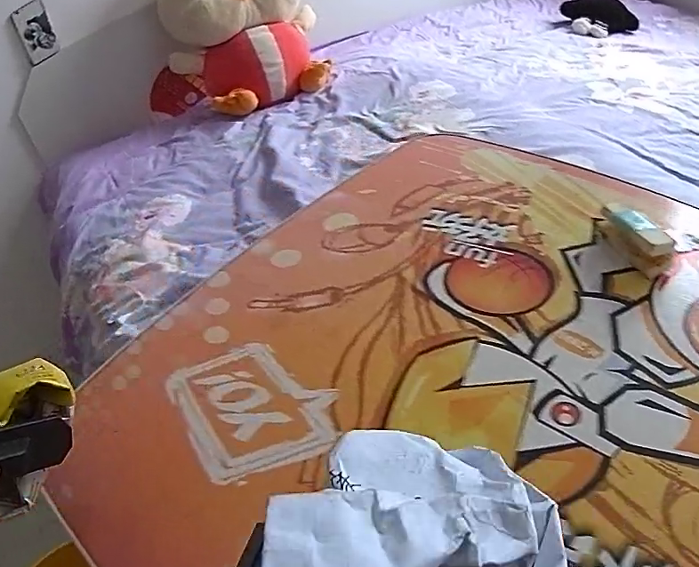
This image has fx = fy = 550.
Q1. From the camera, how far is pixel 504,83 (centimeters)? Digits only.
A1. 111.5

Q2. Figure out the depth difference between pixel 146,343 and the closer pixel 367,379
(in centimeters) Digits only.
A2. 5.6

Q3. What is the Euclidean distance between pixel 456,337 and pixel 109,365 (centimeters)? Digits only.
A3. 19.6

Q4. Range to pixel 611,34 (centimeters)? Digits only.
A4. 132.4

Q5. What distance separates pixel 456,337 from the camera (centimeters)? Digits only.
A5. 25.8

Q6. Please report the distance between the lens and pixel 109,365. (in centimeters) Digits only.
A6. 29.5

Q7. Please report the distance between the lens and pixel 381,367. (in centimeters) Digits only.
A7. 25.2

